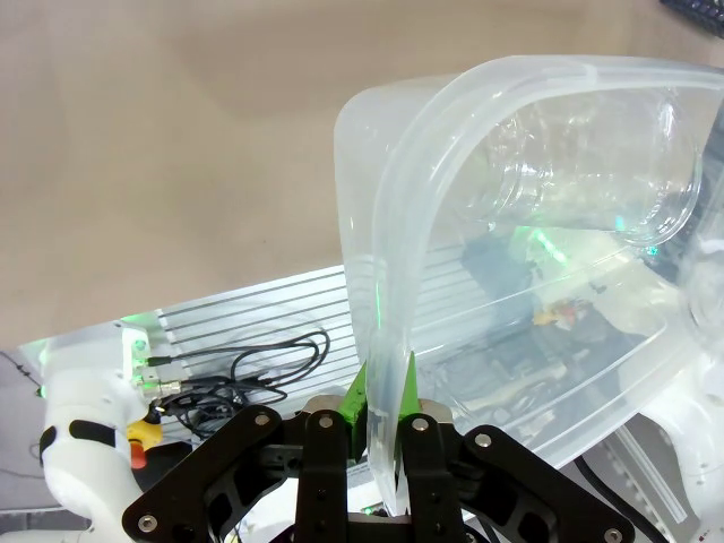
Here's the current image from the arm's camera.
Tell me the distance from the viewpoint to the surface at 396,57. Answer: 0.280 m
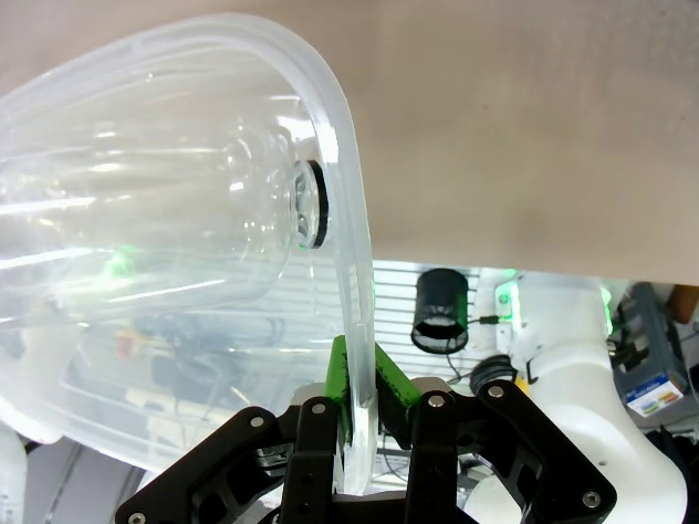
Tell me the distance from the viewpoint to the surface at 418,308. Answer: 0.568 m
